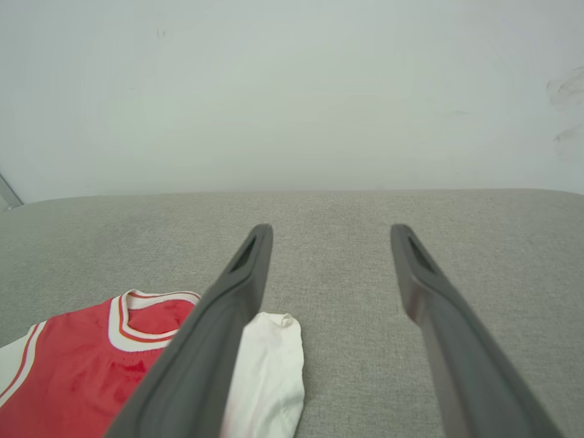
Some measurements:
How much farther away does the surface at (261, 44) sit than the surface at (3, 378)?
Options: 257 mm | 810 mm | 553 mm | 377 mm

257 mm

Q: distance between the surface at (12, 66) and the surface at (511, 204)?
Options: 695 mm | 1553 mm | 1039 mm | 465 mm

1039 mm

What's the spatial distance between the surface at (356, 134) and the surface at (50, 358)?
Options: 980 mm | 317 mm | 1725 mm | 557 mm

557 mm

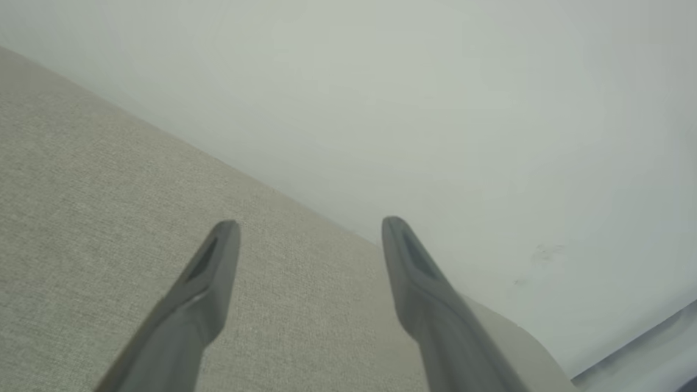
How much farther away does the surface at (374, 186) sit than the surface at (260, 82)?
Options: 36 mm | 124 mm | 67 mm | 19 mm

124 mm

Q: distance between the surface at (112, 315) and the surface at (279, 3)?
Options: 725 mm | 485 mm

485 mm

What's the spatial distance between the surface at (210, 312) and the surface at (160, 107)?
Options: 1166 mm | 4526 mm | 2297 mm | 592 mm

592 mm

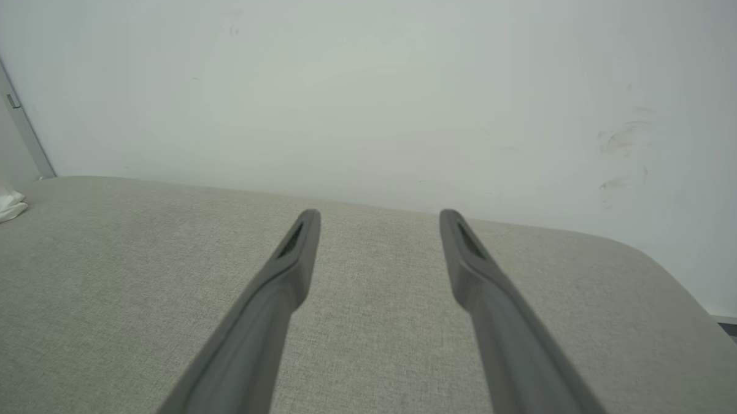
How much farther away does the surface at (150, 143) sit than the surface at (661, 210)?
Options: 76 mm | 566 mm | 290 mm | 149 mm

149 mm

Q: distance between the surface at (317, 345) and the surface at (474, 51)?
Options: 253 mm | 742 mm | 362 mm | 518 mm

518 mm

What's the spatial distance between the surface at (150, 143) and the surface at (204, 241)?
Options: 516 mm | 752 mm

516 mm

